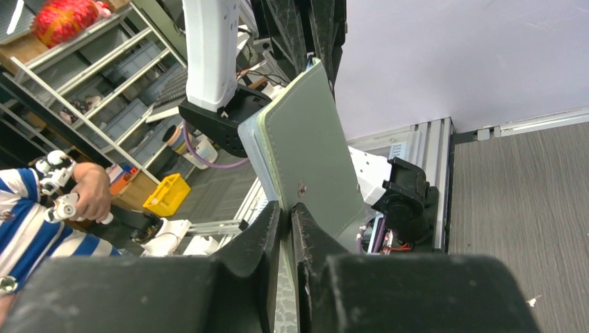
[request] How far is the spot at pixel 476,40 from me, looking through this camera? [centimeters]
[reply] About 55.1 centimeters from the camera.
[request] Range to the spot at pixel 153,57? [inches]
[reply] Approximately 151.9 inches.
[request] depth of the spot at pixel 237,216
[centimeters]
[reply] Maybe 89.8 centimeters.
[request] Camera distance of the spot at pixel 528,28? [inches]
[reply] 20.0 inches or so.
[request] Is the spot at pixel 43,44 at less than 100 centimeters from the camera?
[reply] No
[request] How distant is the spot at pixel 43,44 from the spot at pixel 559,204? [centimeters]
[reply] Somewhere around 409.9 centimeters.
